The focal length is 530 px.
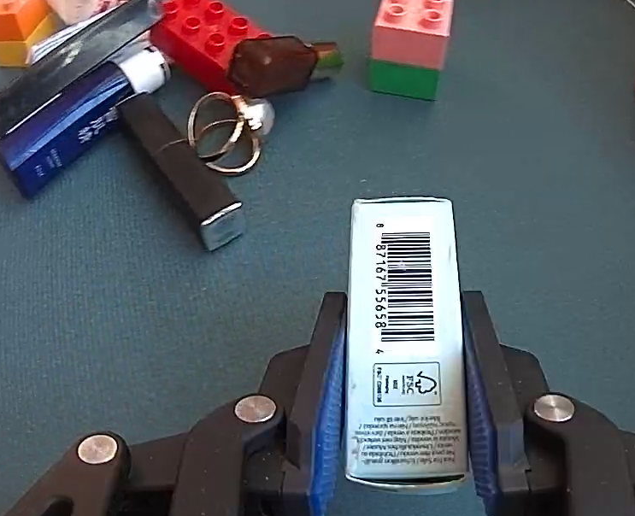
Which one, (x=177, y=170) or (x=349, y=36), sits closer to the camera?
(x=177, y=170)

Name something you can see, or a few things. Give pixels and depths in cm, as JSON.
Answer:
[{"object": "barcode box", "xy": [404, 313], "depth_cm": 10.6}]

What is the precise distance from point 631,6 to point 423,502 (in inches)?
13.08

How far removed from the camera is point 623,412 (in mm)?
151

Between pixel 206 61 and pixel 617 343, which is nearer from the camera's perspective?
pixel 617 343

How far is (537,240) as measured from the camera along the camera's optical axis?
0.190 meters

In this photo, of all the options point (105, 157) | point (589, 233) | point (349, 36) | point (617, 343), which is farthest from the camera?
point (349, 36)

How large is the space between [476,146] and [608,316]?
93 millimetres

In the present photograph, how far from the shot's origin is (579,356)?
0.164 meters

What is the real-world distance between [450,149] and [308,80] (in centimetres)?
6.9

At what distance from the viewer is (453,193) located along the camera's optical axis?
20.4cm

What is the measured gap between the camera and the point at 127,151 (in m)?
0.222

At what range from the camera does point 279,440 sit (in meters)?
0.080

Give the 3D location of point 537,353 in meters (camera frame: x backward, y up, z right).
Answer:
(-0.166, -0.034, 0.073)

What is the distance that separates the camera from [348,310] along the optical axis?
109 millimetres

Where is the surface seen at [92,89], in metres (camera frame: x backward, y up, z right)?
(-0.208, 0.069, -0.101)

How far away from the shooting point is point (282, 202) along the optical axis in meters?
0.205

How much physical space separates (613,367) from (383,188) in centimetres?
11.2
